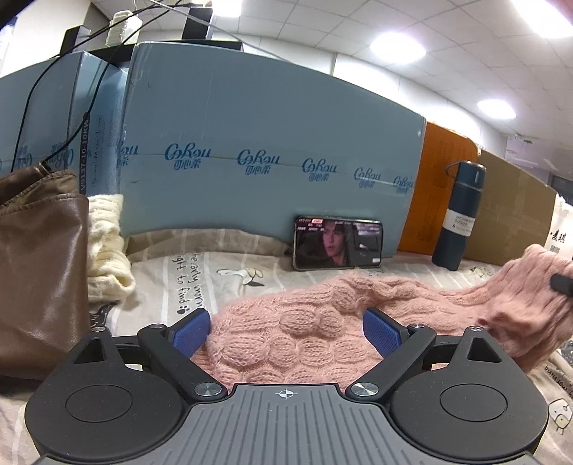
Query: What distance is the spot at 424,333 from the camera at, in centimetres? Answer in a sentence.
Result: Along the camera's viewing axis, the spot at 424,333 is 9 cm out.
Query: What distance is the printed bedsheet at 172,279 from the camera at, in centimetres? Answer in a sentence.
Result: Along the camera's viewing axis, the printed bedsheet at 172,279 is 26 cm out.
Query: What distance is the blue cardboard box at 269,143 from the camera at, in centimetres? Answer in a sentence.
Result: Along the camera's viewing axis, the blue cardboard box at 269,143 is 31 cm out.
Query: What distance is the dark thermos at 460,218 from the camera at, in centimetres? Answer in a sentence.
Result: Along the camera's viewing axis, the dark thermos at 460,218 is 44 cm out.
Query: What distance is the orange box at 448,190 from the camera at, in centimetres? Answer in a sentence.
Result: Along the camera's viewing axis, the orange box at 448,190 is 48 cm out.
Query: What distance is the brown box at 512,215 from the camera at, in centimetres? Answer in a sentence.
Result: Along the camera's viewing axis, the brown box at 512,215 is 53 cm out.
